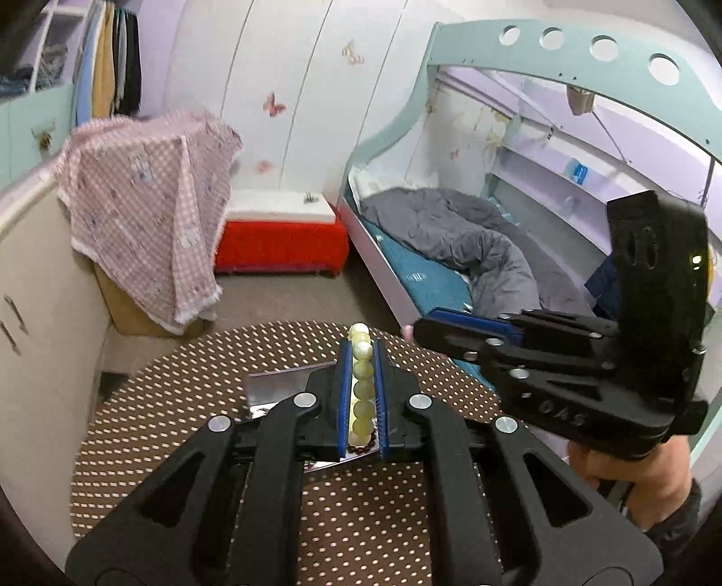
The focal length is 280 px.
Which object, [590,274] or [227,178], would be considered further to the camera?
[590,274]

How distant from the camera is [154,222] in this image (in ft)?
2.171

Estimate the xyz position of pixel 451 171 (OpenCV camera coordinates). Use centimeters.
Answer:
(62.2, -75.7, 178.9)

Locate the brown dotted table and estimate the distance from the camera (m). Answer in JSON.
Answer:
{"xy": [181, 396], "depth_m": 0.227}

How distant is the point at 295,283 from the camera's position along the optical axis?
148.8 cm

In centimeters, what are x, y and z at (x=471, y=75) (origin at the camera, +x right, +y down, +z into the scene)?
(69.0, -128.0, 131.3)

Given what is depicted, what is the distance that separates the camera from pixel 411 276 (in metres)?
1.065

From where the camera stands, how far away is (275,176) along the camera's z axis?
1.437 m

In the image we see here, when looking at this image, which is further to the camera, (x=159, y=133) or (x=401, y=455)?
(x=159, y=133)

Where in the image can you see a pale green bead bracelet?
(363, 392)

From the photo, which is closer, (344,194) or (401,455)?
(401,455)

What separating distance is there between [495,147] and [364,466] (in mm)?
2189

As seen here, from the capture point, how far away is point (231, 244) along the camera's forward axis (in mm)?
1226

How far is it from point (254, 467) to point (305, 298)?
4.575 ft

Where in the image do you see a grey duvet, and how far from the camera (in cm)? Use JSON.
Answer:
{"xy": [474, 244], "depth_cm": 108.2}

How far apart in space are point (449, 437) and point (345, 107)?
62.85 inches

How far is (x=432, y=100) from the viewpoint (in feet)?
4.669

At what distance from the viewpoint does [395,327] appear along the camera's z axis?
142.2 cm

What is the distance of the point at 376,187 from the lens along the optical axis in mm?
1502

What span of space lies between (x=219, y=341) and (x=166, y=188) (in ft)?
2.005
